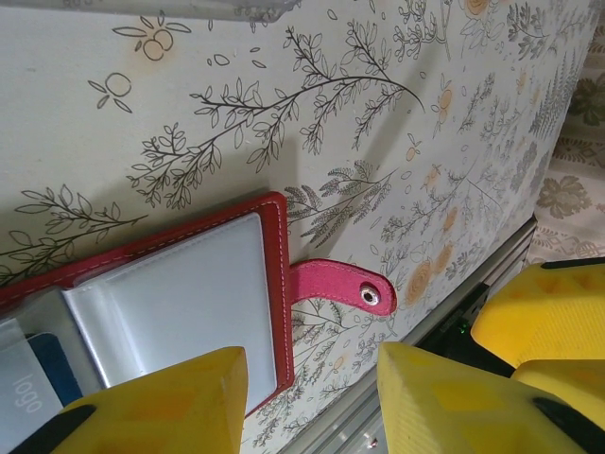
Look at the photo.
The holder at (189, 293) has a depth from the camera of 12cm.
Pixel (266, 200) has a depth from the camera of 13cm.
Pixel (237, 135) has a depth from the camera of 12cm.
Pixel (50, 132) has a depth from the camera of 8cm.
Pixel (413, 235) has a depth from the camera of 25cm.
